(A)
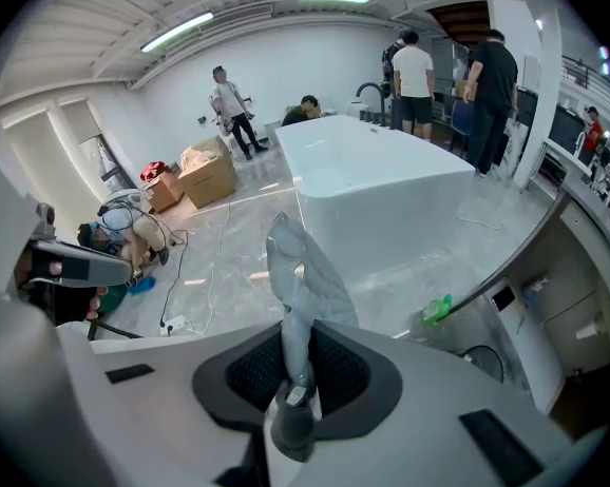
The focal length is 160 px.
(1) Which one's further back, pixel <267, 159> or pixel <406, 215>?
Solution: pixel <267, 159>
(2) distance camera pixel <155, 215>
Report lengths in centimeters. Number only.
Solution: 217.6
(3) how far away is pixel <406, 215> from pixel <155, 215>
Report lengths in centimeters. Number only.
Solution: 349.7
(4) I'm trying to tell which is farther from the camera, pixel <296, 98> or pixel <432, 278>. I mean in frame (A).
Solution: pixel <296, 98>
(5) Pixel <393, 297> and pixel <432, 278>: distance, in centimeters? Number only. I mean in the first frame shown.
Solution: 29.1
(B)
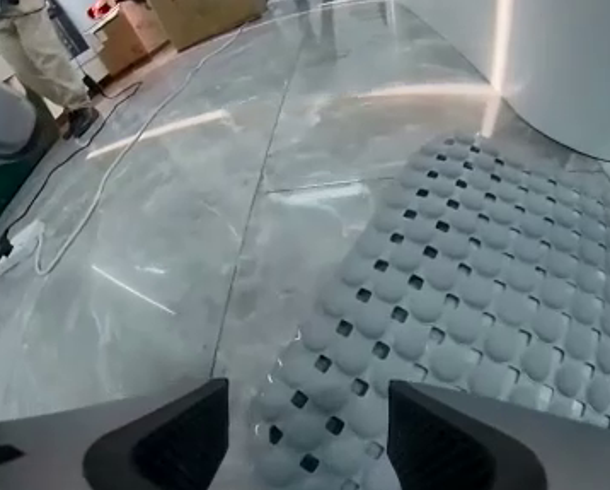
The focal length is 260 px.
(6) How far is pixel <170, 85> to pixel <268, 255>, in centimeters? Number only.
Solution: 91.6
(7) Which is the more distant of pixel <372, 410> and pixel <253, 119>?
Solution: pixel <253, 119>
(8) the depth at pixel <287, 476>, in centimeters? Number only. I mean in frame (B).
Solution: 12.8
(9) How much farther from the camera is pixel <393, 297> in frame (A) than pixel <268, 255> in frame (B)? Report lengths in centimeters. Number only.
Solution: 54.2
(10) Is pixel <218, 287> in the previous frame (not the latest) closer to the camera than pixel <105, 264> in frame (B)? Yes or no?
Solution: no
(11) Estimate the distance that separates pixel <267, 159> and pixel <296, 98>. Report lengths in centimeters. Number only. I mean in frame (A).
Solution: 205.9
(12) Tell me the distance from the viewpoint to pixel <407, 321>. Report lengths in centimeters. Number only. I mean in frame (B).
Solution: 16.6
